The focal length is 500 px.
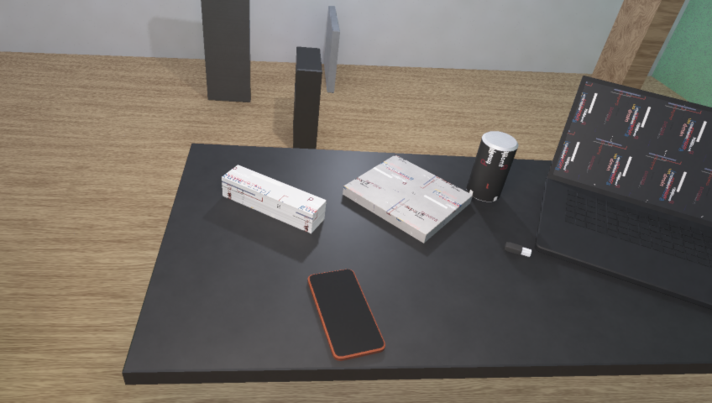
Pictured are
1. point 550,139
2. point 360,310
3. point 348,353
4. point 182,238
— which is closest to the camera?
point 348,353

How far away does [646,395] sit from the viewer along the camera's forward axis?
1.457 m

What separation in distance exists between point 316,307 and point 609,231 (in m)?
0.562

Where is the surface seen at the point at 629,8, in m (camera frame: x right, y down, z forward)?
(1.031, -0.727, 1.895)

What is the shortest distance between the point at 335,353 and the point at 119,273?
1188 millimetres

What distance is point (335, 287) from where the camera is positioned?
73.3 cm

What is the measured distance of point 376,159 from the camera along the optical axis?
103.5 centimetres

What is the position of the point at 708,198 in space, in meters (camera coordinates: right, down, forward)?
(0.672, -0.006, 0.959)

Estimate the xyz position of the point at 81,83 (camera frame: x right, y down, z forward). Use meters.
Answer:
(-1.379, -0.593, 2.526)

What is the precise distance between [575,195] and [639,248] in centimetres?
15.7

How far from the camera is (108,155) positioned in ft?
6.800

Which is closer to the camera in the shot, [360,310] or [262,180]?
[360,310]

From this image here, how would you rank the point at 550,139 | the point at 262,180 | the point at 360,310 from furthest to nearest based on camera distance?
the point at 550,139 → the point at 262,180 → the point at 360,310

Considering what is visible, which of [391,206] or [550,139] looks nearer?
[391,206]

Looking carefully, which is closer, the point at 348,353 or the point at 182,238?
the point at 348,353

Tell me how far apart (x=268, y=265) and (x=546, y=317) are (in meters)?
0.423

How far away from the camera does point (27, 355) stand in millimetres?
1331

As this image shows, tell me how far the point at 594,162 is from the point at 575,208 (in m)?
0.120

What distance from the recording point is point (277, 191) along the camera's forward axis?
84.2 cm

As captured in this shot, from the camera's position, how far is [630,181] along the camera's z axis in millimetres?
991

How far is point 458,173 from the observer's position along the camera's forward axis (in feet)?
3.373

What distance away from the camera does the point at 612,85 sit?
989 mm

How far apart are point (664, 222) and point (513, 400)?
0.693 metres
